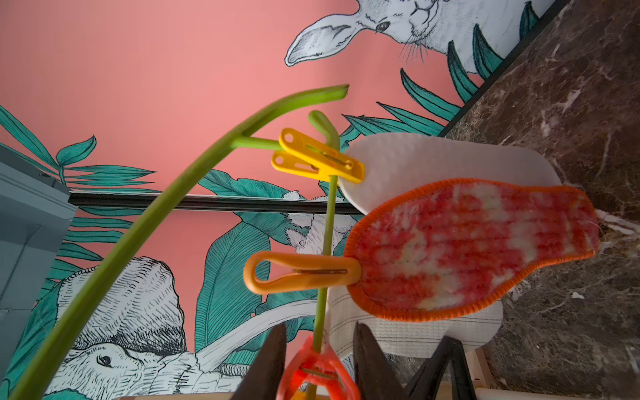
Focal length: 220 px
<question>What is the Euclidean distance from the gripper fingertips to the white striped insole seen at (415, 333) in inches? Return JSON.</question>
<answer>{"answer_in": 5}</answer>
